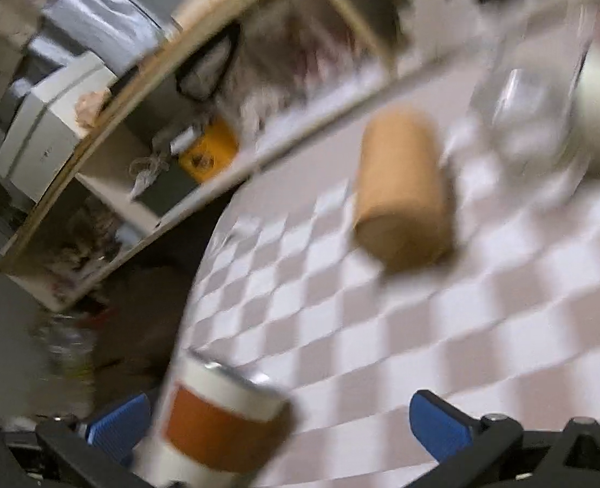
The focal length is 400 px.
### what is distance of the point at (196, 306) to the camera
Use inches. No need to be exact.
Approximately 19 in

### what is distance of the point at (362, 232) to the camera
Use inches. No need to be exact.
Approximately 11 in

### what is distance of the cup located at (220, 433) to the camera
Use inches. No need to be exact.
Approximately 9 in

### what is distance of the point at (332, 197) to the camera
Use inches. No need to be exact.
Approximately 17 in

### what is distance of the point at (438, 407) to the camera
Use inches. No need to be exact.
Approximately 4 in

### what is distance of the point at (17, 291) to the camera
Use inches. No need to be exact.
Approximately 75 in

